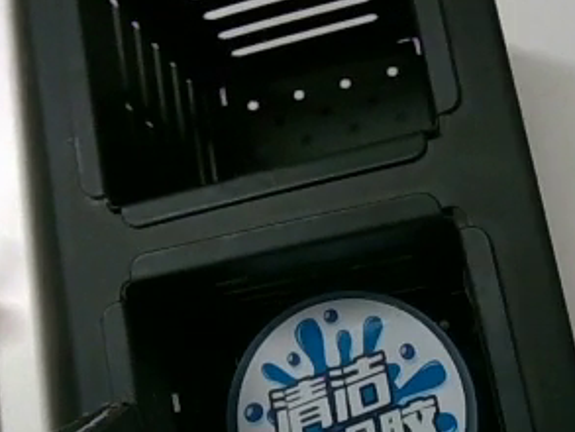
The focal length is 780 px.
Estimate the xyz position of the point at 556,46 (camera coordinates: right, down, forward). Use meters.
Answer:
(0.102, -0.064, 0.292)

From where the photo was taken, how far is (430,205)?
0.16 metres

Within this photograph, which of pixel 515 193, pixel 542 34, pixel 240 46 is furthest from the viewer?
pixel 542 34

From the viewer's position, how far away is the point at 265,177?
17.1 centimetres

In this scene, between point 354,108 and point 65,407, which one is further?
point 354,108

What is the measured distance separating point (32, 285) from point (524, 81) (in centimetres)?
19.7

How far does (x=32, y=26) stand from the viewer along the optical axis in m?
0.20

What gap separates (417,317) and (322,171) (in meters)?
0.04

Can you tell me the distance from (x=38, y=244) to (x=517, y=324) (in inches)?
4.27

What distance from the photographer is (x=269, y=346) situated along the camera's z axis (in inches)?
7.49

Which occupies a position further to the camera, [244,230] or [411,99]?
[411,99]

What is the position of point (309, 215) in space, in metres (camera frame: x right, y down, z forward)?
(0.005, 0.000, 0.166)

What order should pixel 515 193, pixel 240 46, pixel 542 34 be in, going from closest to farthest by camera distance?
pixel 515 193, pixel 240 46, pixel 542 34

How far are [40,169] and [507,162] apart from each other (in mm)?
107

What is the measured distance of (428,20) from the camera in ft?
0.56

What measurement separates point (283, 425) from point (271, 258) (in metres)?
0.04

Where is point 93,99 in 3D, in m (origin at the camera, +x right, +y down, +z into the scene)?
(-0.044, -0.026, 0.188)

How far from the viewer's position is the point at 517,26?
298 millimetres

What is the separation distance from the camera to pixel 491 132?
161mm

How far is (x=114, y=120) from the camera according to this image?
0.638ft

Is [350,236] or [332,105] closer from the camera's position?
[350,236]

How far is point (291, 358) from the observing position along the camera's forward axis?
188 millimetres

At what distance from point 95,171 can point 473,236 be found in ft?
0.28
